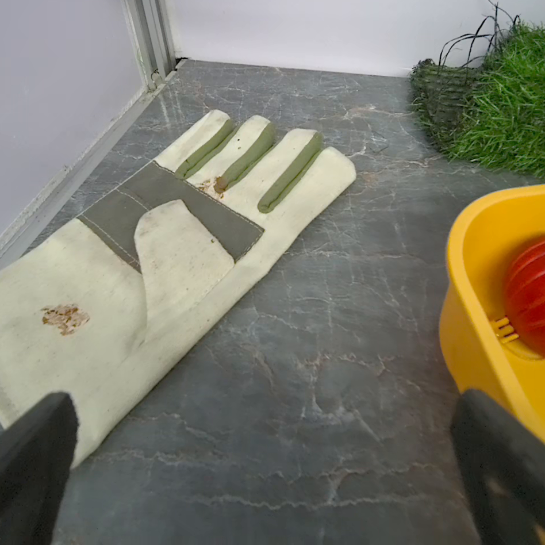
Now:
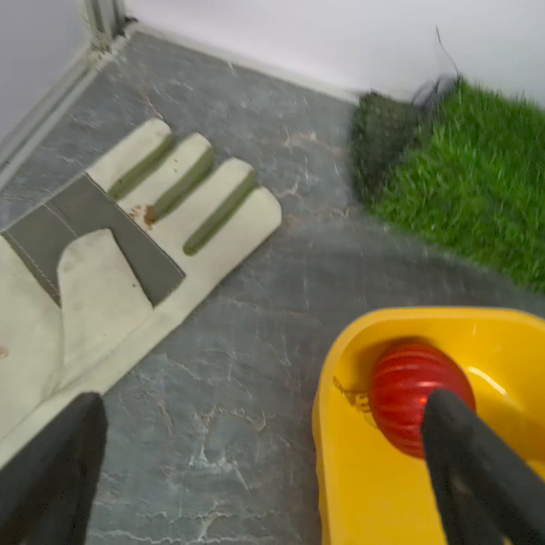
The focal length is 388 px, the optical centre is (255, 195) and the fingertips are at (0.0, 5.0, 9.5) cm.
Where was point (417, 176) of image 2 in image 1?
[498, 95]
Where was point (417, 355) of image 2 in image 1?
out of view
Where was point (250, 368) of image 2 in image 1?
[353, 312]
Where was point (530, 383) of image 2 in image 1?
out of view
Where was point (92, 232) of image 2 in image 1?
[165, 203]
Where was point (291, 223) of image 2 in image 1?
[367, 178]
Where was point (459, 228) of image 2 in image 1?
out of view
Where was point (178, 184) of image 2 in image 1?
[244, 156]
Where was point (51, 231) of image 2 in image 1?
[124, 209]
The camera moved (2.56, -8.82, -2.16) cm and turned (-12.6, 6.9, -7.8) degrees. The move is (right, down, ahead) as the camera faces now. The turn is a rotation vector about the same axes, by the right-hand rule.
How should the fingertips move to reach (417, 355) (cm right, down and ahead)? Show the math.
Match in image 1: out of view, so can't triangulate
Depth ~ 21.7 cm
Right of the camera ~ 9.1 cm
Down from the camera ~ 8.4 cm
Offset = (right, down, depth) - fingertips = (9.1, 8.4, 21.7) - (0.0, 5.0, 9.5) = (9.1, 3.4, 12.2) cm
Is that point where the fingertips would close? no
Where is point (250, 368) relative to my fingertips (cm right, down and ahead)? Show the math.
Match in image 1: (353, 312)
Lens distortion: small
Corrected for the turn = (353, 312) rotated by (12.6, -6.9, 7.8) degrees = (291, 230)
Disparity in y = 230 - 368 = -138 px
Pixels from centre = 230 - 195 = 35 px
Depth = (focal length * move down - pixels from centre * move ahead) / disparity = (388 * (-8.82) - 35 * (-2.16)) / (-138) = (-3422.16 - (-75.6)) / (-138) = -3346.56 / (-138) = 24.3 cm
Right of the camera ~ -0.3 cm
Down from the camera ~ 10.2 cm
Offset = (right, down, depth) - fingertips = (-0.3, 10.2, 24.3) - (0.0, 5.0, 9.5) = (-0.3, 5.2, 14.8) cm
Is that point where the fingertips would close? no
